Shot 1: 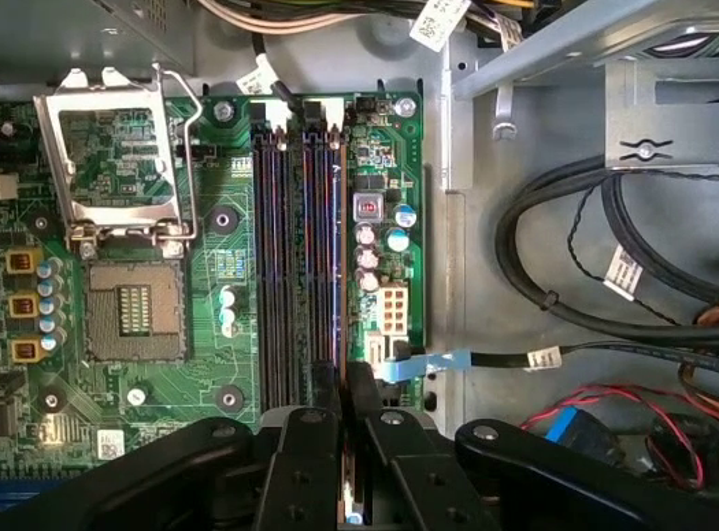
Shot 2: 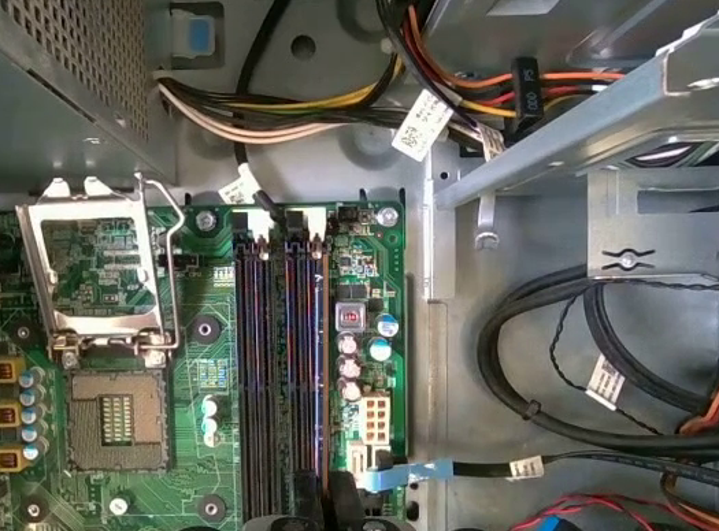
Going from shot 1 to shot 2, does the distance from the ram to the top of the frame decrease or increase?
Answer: increase
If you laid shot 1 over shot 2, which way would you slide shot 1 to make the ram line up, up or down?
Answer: down
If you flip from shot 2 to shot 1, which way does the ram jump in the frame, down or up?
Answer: up
